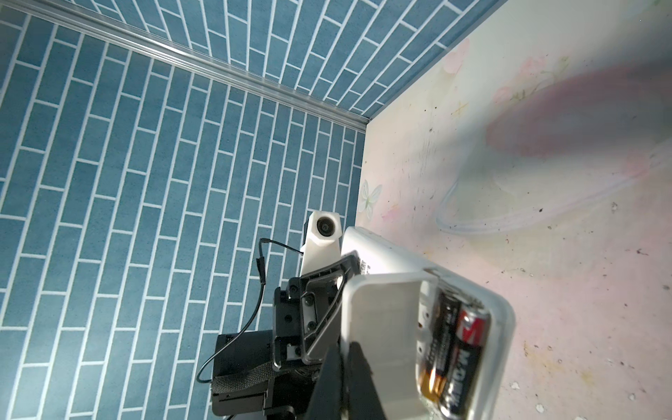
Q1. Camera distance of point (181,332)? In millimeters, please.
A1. about 539 millimeters

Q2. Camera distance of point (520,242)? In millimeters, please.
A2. about 263 millimeters

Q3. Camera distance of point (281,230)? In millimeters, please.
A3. about 637 millimeters

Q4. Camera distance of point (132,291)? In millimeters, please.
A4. about 509 millimeters

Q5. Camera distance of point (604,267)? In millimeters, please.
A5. about 200 millimeters

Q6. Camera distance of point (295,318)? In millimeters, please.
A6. about 195 millimeters

